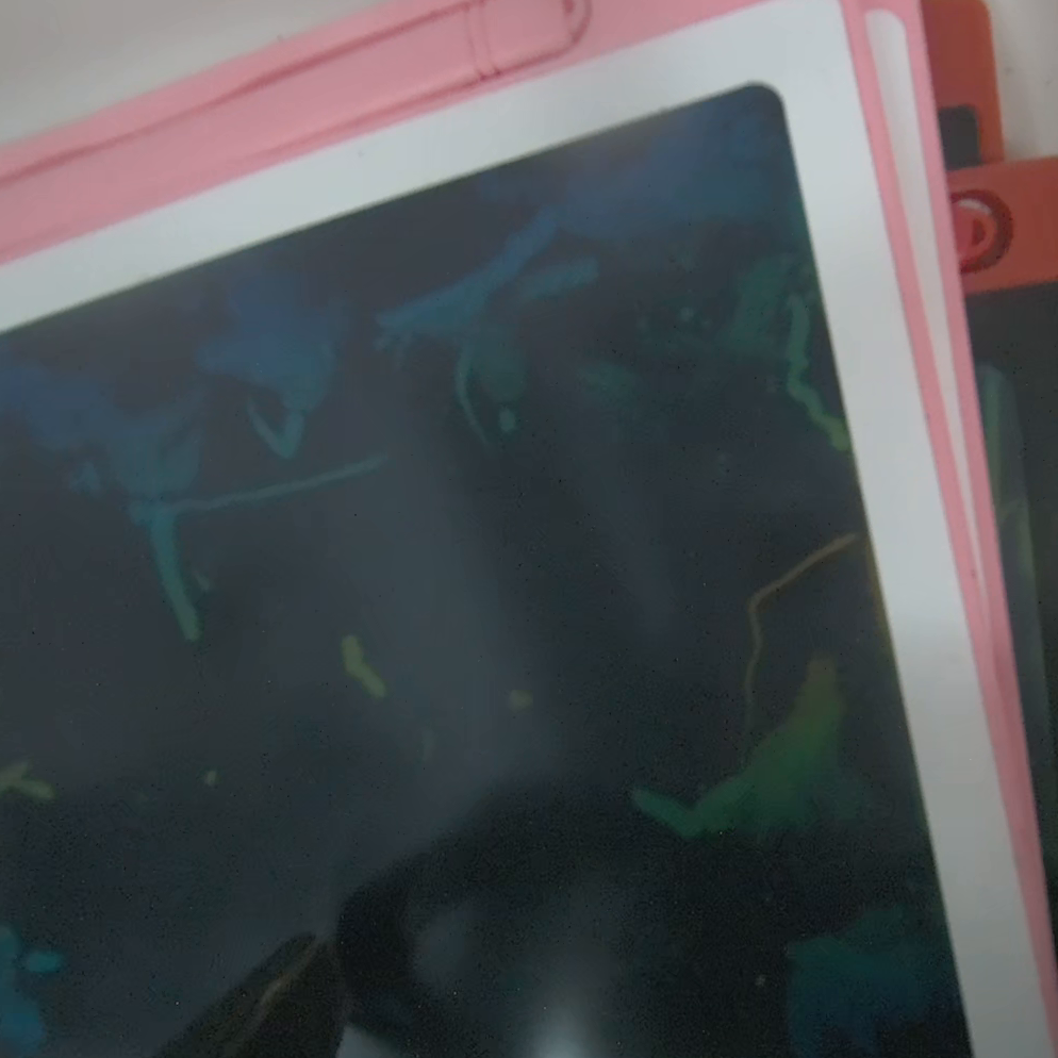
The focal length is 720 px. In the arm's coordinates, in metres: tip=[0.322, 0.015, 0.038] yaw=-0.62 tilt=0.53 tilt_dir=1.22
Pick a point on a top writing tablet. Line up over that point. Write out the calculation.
Top writing tablet: at (297, 562)
Where the gripper would land: (619, 956)
Error right in the picture ≈ -0.043 m
Error up in the picture ≈ 0.048 m
Picture right, in the arm's axes = (cos(yaw), sin(yaw)) = (cos(-0.62), sin(-0.62)) = (0.814, -0.581)
Picture up, in the arm's axes = (-sin(yaw), cos(yaw)) = (0.581, 0.814)
Move = error right · picture right + error up · picture up = -0.043 · (0.814, -0.581) + 0.048 · (0.581, 0.814) = (-0.007, 0.064) m
New position = tip + move = (0.322, 0.015) + (-0.007, 0.064) = (0.315, 0.079) m
Length of the move = √((-0.007)² + 0.064²) = 0.064 m
Lined up before the move (within 0.02 m)? 0.064 ≥ 0.02, so no
